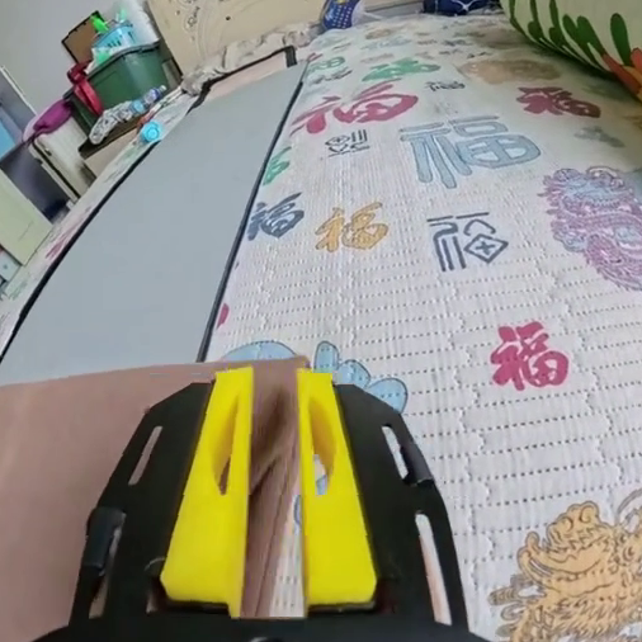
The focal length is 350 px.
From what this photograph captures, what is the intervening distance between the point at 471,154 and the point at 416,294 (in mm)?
264

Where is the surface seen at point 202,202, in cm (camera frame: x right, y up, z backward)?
(-19.8, 21.0, -58.1)

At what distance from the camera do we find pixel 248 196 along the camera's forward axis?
0.532 metres

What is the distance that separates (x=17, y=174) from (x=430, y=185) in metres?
3.906

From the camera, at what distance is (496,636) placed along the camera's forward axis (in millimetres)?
134

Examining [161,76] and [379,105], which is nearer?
[379,105]

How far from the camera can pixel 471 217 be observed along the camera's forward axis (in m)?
0.355

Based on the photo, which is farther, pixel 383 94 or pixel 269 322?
pixel 383 94

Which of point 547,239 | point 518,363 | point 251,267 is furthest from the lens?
point 251,267

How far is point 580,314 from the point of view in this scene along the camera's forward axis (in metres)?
0.250

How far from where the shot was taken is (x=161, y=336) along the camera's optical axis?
369mm

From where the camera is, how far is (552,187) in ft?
1.159

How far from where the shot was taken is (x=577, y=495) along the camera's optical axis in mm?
172

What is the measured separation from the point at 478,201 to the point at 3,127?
393.1 centimetres

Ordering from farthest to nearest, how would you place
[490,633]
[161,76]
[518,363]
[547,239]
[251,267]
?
1. [161,76]
2. [251,267]
3. [547,239]
4. [518,363]
5. [490,633]

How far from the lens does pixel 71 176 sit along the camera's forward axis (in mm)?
2228

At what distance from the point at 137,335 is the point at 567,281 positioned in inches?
17.63

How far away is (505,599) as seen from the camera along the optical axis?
5.89 inches

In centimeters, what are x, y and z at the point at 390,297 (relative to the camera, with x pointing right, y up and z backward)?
(6.2, 2.2, -32.0)

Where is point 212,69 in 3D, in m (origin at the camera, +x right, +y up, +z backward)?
(-0.532, 1.398, -1.655)

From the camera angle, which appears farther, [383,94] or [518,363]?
[383,94]

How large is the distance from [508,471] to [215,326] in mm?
302

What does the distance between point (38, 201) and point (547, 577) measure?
4201 millimetres
